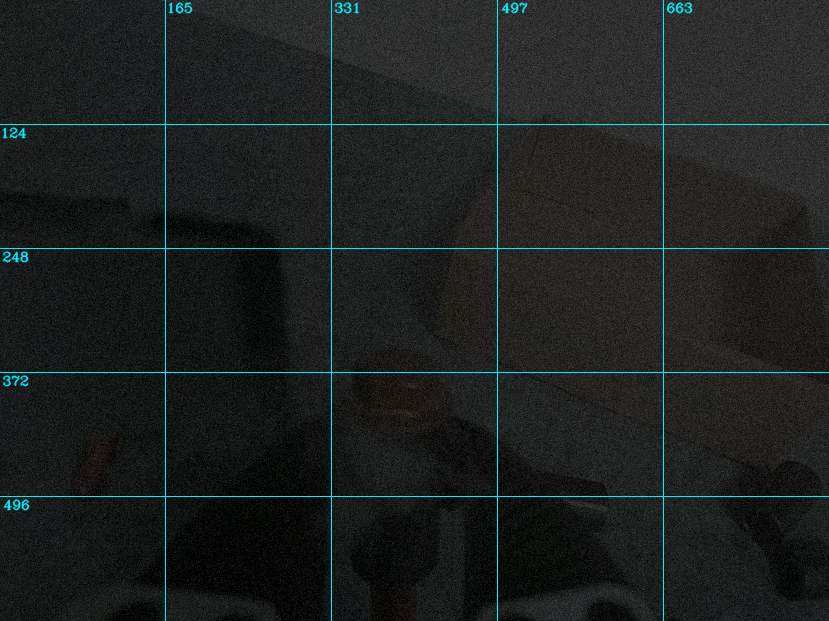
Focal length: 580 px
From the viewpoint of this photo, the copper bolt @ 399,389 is 3.8 in away.
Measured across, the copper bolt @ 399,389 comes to 0.6 in.
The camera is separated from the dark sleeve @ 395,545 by 4.2 in.
